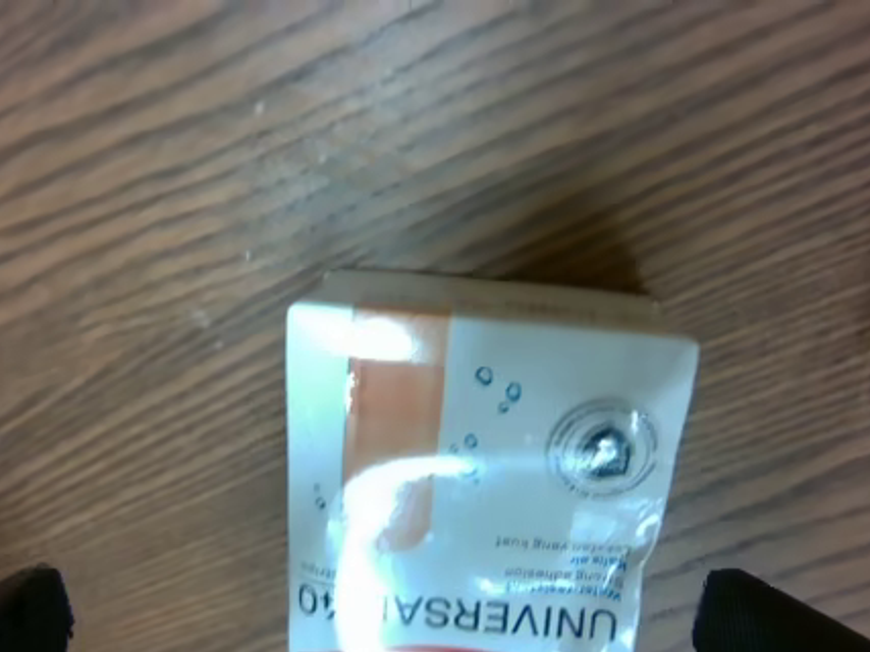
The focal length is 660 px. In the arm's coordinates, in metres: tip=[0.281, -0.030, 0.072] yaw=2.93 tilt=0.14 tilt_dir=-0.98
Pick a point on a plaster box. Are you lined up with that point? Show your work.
Plaster box: at (471, 490)
Going straight down, the gripper lands at: (393, 474)
Offset right in the image ≈ 0.015 m
Offset up in the image ≈ -0.003 m
Image right, in the arm's axes = (cos(yaw), sin(yaw)) = (cos(2.93), sin(2.93)) = (-0.978, 0.210)
Image up, in the arm's axes = (-sin(yaw), cos(yaw)) = (-0.210, -0.978)
Move = offset right · image right + offset up · image up = 0.015 · (-0.978, 0.210) + (-0.003) · (-0.210, -0.978) = (-0.014, 0.006) m
New position = tip + move = (0.281, -0.030) + (-0.014, 0.006) = (0.267, -0.024) m
Distance to move = √((-0.014)² + 0.006²) = 0.015 m
Lined up (within 0.02 m)? 0.015 < 0.02, so yes
